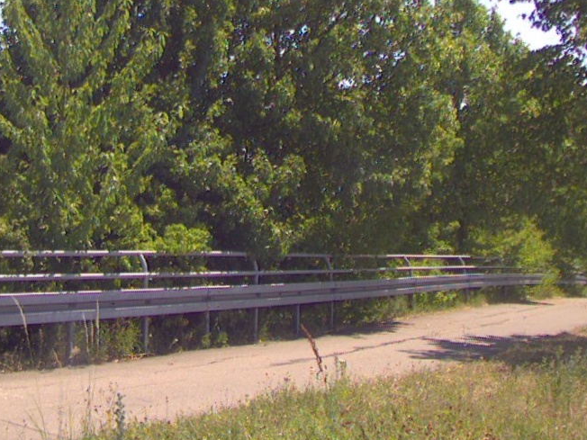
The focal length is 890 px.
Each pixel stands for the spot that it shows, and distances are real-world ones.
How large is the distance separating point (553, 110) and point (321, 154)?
337cm

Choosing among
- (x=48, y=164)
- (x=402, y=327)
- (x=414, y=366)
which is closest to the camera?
(x=48, y=164)

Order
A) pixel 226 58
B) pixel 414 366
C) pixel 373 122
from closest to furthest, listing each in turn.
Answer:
pixel 414 366
pixel 226 58
pixel 373 122

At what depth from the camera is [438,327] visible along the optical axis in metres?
15.4

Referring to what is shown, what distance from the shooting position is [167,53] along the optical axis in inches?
530

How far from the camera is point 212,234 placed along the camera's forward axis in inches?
491

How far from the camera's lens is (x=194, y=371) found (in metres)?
8.91

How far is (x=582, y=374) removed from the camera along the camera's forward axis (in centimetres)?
963

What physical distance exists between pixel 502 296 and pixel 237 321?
1280 cm

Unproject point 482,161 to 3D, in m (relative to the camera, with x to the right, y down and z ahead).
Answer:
(4.78, -1.49, 25.90)

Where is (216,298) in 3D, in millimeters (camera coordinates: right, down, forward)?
(-992, 975, 11681)

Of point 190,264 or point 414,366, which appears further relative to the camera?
point 190,264

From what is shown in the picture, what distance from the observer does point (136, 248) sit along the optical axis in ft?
34.6

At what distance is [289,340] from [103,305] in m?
3.37

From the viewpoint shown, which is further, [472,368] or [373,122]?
[373,122]

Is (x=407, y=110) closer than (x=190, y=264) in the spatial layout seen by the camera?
No

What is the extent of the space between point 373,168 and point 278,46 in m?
3.27

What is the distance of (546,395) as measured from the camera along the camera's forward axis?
8.30 m

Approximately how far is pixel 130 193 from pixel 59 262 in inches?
108

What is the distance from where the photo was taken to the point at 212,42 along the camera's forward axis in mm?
13269

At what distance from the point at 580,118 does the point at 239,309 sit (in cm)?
585

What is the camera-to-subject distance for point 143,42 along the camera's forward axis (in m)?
12.8

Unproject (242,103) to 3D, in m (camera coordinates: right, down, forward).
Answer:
(-0.79, -1.72, 13.94)
